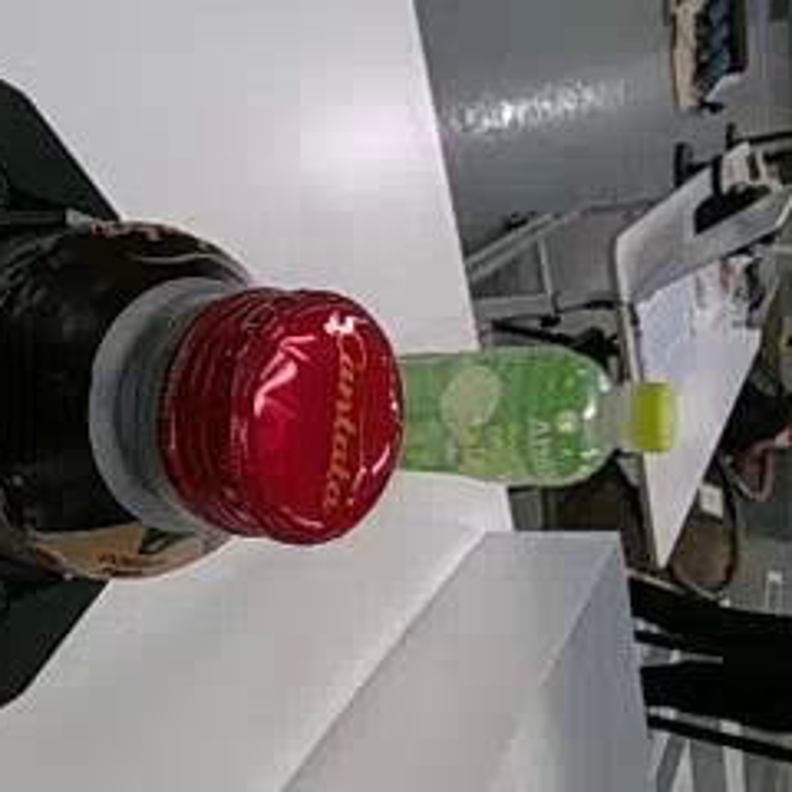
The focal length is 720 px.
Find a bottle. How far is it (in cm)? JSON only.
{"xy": [519, 414], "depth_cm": 30.2}
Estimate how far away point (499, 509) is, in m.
0.50
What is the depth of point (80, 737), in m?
0.23
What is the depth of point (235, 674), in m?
0.29
